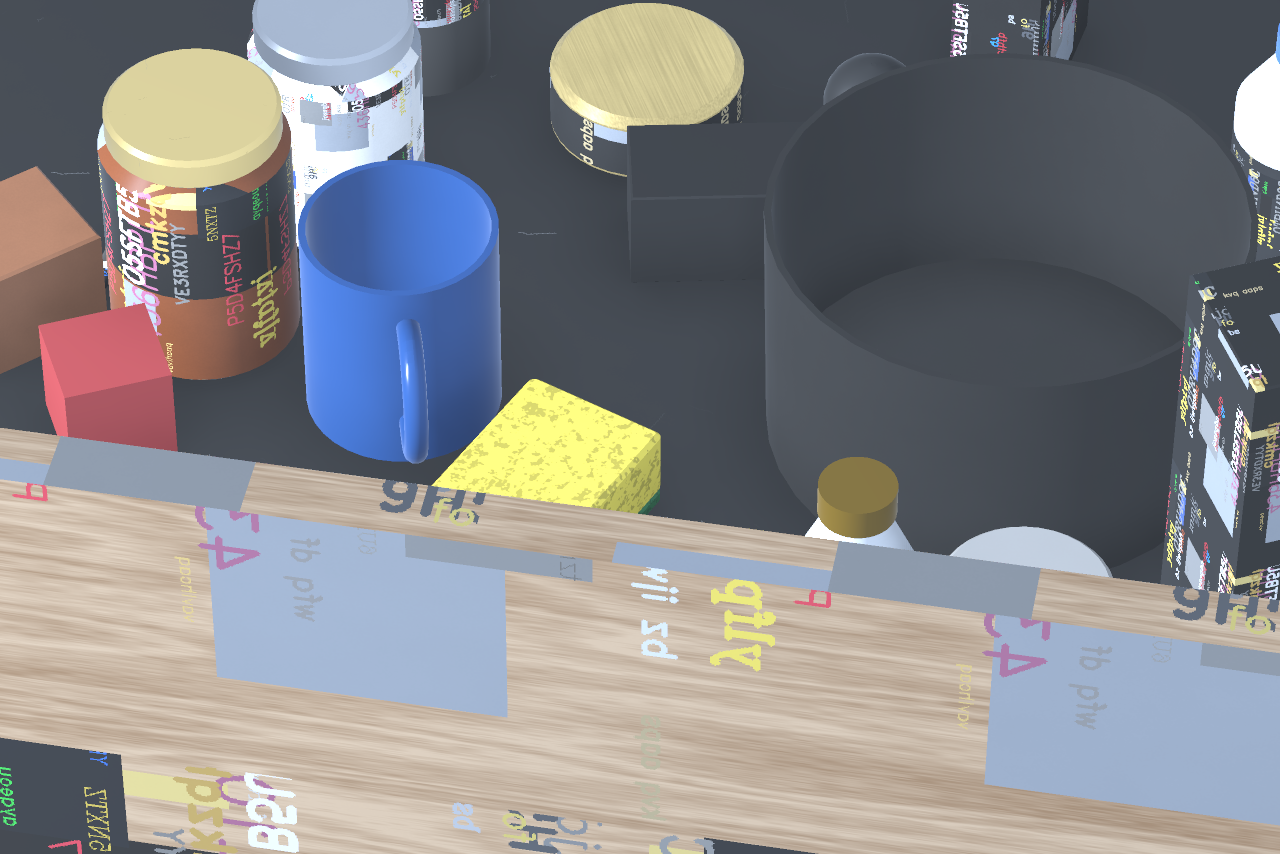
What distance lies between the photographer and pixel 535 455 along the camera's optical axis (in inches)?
93.19

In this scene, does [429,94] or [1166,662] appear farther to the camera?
[429,94]

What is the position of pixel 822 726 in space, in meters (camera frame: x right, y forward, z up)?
(0.052, 1.650, -0.085)

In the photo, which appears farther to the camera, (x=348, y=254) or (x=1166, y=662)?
(x=348, y=254)

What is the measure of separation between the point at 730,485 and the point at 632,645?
30.33 inches

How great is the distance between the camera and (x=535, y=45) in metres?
2.607

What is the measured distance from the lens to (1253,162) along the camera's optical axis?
7.999 feet

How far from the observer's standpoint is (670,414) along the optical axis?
2.439 m

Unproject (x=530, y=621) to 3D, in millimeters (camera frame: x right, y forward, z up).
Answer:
(-31, 1642, -55)

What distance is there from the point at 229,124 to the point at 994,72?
12.61 inches

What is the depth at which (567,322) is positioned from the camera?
2479 mm

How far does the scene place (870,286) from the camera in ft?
8.168

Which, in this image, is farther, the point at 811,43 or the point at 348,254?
the point at 811,43

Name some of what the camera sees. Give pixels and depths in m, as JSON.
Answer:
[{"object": "can", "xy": [640, 78], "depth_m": 2.538}, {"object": "jar", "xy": [201, 209], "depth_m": 2.378}]

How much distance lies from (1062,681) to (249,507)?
23.2 cm

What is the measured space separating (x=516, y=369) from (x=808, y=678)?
83.3 cm

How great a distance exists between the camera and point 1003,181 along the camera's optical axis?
2.473 metres

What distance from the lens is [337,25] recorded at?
96.26 inches
